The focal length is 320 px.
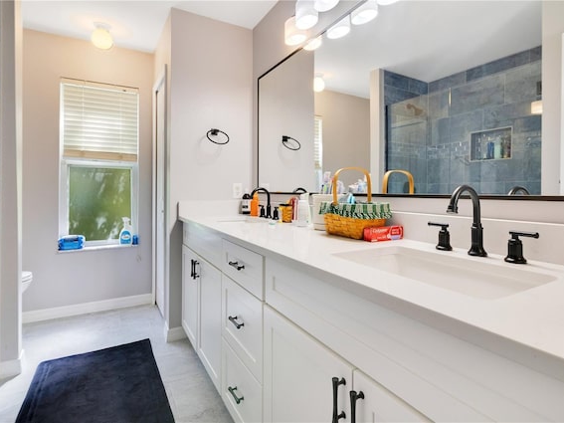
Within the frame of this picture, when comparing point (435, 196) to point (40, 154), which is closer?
point (435, 196)

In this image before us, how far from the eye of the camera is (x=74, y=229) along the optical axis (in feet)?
9.63

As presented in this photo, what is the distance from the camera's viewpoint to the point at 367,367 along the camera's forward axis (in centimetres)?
66

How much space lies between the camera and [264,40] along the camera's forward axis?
2.41m

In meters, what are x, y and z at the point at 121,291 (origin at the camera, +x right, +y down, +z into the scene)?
(-1.49, 0.74, 3.01)

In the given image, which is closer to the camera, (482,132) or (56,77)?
(482,132)

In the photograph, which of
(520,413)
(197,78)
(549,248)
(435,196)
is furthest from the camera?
(197,78)

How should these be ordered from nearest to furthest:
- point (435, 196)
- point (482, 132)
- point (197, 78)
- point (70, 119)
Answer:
1. point (482, 132)
2. point (435, 196)
3. point (197, 78)
4. point (70, 119)

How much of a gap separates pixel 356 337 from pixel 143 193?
286cm

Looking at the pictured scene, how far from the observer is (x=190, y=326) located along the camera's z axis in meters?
2.09

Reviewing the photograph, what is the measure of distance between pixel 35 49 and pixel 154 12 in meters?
1.14

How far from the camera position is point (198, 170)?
7.79 ft

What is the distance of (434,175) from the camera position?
3.92 ft

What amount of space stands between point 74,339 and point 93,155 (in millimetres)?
1540

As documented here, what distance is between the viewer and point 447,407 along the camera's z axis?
51 centimetres

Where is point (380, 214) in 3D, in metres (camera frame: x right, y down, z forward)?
(0.40, 0.01, 1.26)

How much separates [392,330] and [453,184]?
0.74 metres

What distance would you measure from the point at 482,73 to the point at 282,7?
1593mm

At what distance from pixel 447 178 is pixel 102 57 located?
121 inches

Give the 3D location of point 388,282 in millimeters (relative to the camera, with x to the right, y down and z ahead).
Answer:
(220, 145, 649)

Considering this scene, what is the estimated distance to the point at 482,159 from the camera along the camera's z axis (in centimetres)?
102

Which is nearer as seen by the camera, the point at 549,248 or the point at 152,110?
the point at 549,248

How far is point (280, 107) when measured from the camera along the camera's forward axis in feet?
7.45
